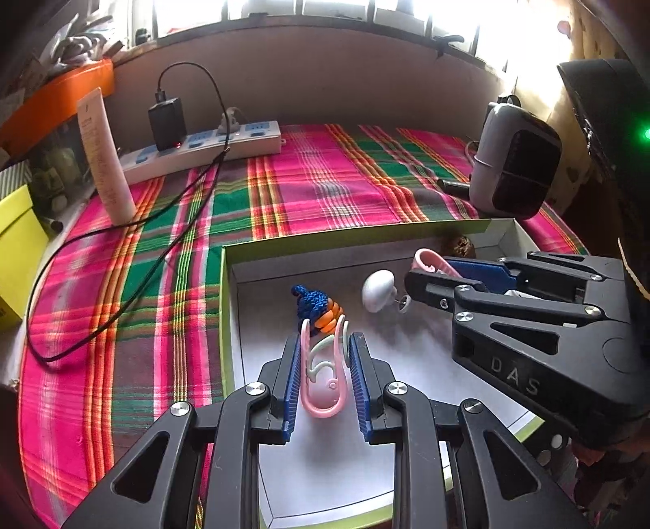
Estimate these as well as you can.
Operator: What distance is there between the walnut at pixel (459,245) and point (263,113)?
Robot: 42.8 cm
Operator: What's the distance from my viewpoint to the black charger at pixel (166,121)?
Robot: 22.6 cm
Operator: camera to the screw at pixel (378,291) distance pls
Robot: 13.7 cm
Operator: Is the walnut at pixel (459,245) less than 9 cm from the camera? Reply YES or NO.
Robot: NO
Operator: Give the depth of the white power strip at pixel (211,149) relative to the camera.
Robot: 25.5 cm
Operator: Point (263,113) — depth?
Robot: 39.4 cm
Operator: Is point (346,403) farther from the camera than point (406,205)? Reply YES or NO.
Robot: NO
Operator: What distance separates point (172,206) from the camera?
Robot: 21.3 cm
